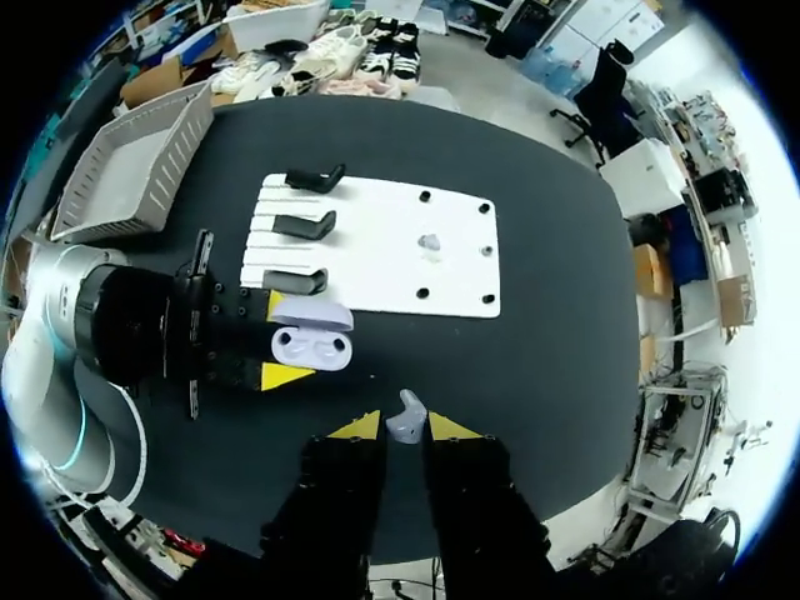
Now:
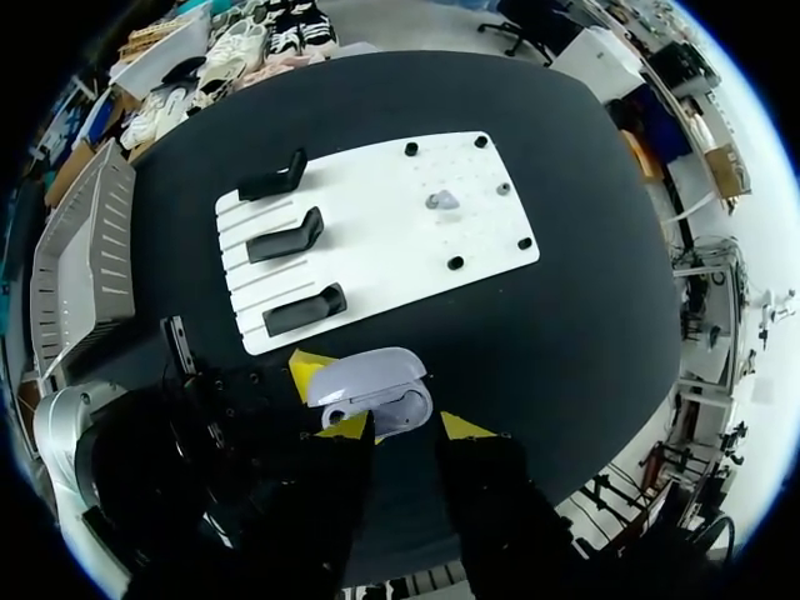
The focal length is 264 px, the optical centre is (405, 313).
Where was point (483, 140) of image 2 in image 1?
[486, 207]
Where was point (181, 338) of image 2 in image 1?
[207, 248]
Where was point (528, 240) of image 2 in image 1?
[491, 297]
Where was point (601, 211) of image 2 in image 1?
[577, 298]
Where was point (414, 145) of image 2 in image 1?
[428, 194]
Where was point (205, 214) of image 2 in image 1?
[253, 181]
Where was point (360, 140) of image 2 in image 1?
[390, 175]
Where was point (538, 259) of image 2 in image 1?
[496, 316]
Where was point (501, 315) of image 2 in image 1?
[448, 350]
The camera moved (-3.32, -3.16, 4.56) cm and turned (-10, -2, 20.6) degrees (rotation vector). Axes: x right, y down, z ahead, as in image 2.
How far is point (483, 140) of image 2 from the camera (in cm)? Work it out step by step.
In image 1: (486, 207)
Lens distortion: too large to triangulate
Depth by eye ≈ 22.9 cm
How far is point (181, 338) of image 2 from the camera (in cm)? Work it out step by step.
In image 1: (207, 248)
Lens distortion: too large to triangulate
Depth by eye ≈ 9.7 cm
